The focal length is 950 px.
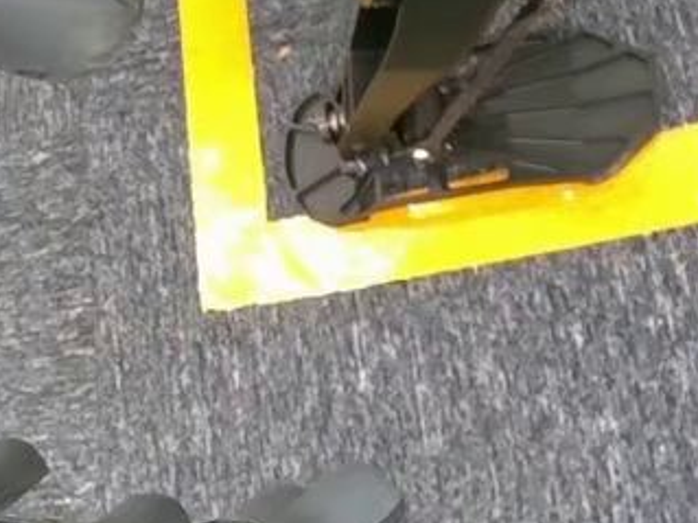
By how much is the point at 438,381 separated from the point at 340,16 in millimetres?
303

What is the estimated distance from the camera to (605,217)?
0.67 m

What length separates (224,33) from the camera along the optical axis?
2.655ft

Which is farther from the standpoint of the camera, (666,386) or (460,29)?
(666,386)

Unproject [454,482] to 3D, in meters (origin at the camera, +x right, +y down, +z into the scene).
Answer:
(0.068, 0.151, 0.675)

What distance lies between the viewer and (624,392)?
65.0 centimetres

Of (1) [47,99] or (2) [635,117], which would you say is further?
(1) [47,99]

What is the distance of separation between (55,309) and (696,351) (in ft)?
1.65

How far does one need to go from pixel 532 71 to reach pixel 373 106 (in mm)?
156

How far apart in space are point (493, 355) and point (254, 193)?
0.744 ft

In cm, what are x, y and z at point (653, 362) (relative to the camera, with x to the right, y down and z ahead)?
(18.6, 6.4, 64.8)

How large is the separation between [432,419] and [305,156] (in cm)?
21.5

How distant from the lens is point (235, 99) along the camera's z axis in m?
0.79

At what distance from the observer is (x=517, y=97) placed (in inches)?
26.96

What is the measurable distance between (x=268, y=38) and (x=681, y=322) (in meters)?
0.38

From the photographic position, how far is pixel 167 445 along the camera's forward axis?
75.5 centimetres

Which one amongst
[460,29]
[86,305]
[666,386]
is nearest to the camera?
[460,29]

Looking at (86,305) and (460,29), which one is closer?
(460,29)

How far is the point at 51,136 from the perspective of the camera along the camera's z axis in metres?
0.85

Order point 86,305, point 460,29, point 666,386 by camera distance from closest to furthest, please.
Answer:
point 460,29, point 666,386, point 86,305

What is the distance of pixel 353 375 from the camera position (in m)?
0.71

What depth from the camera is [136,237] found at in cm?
80.2

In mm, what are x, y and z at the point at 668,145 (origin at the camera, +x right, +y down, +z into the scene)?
(201, -75, 669)
